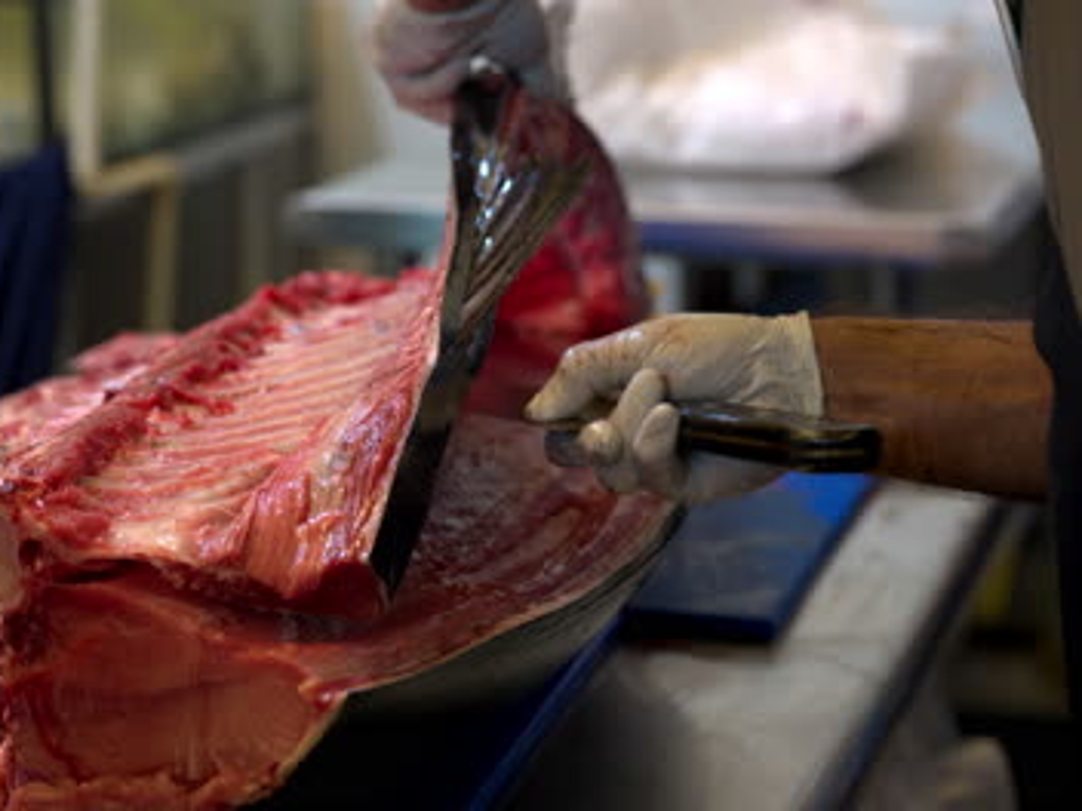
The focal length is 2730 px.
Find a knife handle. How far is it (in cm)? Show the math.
Location: (751, 437)
Edge pixels: (548, 428), (880, 443)
Apparent span = sqrt((880 - 548)^2 + (443 - 428)^2) = 332 px
Physical span ≈ 15.6 cm
Depth = focal length * physical span / apparent span = 2730 * 15.6 / 332 = 128.3 cm
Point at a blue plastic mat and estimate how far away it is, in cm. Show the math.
Location: (748, 560)
Edge pixels: (634, 634), (871, 477)
Apparent span = sqrt((871 - 634)^2 + (634 - 477)^2) = 284 px
Physical span ≈ 17.5 cm
Depth = focal length * physical span / apparent span = 2730 * 17.5 / 284 = 168.2 cm
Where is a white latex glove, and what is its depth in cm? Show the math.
Location: (680, 379)
Edge pixels: (530, 419), (816, 360)
Apparent span = sqrt((816 - 530)^2 + (419 - 360)^2) = 292 px
Physical span ≈ 14.5 cm
Depth = focal length * physical span / apparent span = 2730 * 14.5 / 292 = 135.6 cm
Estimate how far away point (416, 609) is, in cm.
128.3
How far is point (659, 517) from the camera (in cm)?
142.0
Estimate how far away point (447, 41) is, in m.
1.719
